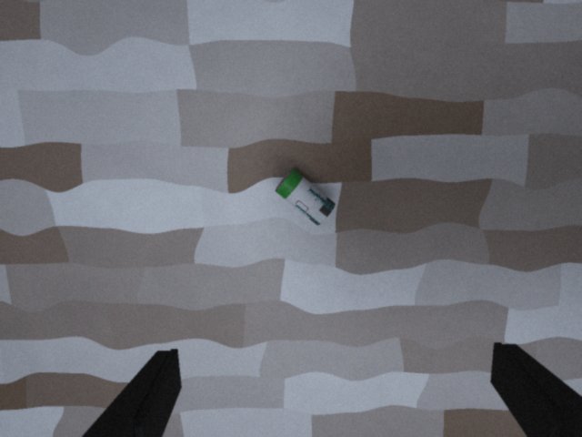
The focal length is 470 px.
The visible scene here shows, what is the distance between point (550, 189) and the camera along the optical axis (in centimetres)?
43.5

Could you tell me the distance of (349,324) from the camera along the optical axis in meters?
0.468

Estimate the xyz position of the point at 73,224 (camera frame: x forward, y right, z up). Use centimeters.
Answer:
(44.2, -20.5, -0.6)

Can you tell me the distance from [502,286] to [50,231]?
437 mm

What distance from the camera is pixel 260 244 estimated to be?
0.447 meters

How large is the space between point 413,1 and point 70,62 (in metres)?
0.298

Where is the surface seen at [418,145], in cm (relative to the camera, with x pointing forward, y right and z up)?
(42.4, 11.5, 6.6)

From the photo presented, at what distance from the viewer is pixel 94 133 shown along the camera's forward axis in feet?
1.382

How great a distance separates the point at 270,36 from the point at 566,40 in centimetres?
25.4

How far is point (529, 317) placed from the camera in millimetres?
466

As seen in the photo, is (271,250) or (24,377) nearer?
(271,250)

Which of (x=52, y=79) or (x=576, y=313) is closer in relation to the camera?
(x=52, y=79)

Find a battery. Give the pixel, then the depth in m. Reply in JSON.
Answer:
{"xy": [305, 197], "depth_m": 0.409}

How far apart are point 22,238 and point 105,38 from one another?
202mm

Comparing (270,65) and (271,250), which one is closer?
(270,65)

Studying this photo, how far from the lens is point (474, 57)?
406 millimetres

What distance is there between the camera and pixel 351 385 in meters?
0.485

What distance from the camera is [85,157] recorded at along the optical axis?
1.399ft
